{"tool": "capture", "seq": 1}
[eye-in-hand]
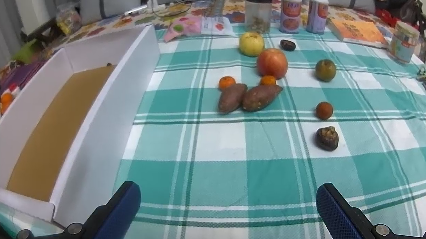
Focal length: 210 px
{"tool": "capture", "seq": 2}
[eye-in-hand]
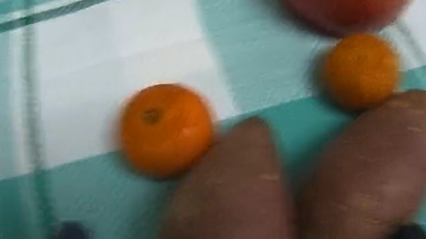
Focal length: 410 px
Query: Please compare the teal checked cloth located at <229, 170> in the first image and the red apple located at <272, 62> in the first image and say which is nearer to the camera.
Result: teal checked cloth
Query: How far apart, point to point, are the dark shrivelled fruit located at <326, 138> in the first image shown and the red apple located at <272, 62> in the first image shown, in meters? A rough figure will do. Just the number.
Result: 0.19
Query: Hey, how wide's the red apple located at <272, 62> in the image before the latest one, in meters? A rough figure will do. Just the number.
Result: 0.07
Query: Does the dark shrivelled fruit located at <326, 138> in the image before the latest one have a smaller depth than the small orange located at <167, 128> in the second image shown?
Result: No
